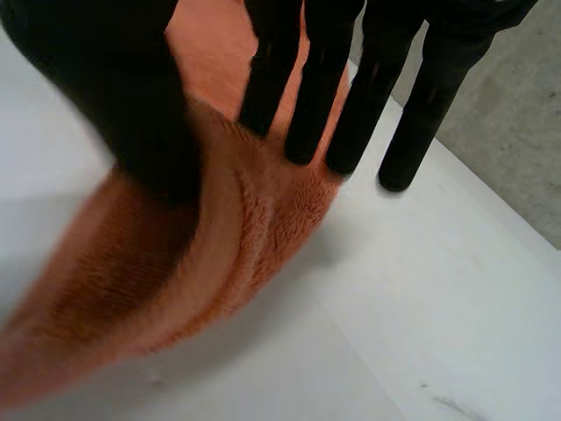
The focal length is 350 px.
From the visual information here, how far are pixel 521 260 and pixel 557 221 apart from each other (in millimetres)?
232

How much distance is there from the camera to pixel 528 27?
0.518 m

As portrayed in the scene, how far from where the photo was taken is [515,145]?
0.546m

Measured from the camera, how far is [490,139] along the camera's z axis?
567mm

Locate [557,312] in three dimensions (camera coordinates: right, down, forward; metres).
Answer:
(0.257, 0.096, 0.314)

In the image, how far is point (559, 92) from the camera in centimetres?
50.5

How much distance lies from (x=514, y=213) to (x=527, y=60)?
236mm

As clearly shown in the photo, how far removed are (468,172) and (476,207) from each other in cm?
17.0

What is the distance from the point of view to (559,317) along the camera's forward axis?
306 millimetres

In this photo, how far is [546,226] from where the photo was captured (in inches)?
21.01

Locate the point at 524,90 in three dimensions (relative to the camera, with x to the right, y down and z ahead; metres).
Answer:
(0.383, -0.181, 0.530)

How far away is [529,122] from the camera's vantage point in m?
0.531

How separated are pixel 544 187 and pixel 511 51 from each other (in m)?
0.218

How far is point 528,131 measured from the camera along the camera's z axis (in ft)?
1.753

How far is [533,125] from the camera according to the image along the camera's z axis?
0.529m

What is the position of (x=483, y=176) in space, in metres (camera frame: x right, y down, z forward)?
(0.348, -0.052, 0.580)
